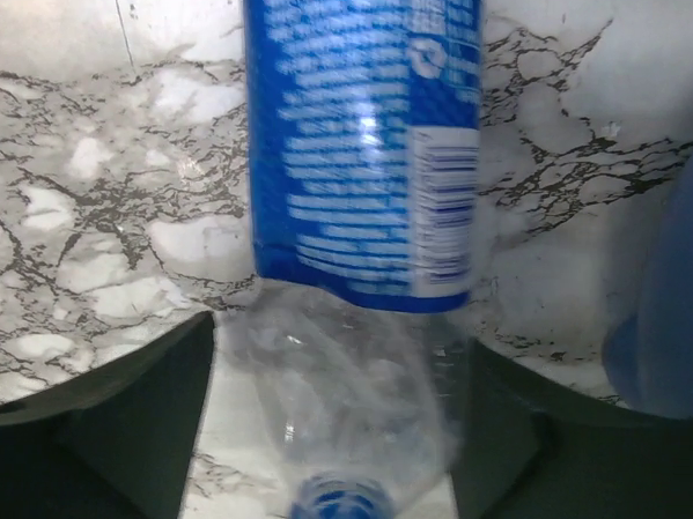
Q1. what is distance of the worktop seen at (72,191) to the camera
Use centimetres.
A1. 15.1 centimetres or so.

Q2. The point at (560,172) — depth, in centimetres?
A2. Roughly 14.3 centimetres from the viewpoint.

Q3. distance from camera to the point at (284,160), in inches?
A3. 3.6 inches or so.

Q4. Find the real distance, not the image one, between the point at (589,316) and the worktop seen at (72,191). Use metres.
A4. It comes to 0.180 metres.

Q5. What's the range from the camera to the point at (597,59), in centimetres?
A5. I'd estimate 13.5 centimetres.

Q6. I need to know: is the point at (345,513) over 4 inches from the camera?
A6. yes

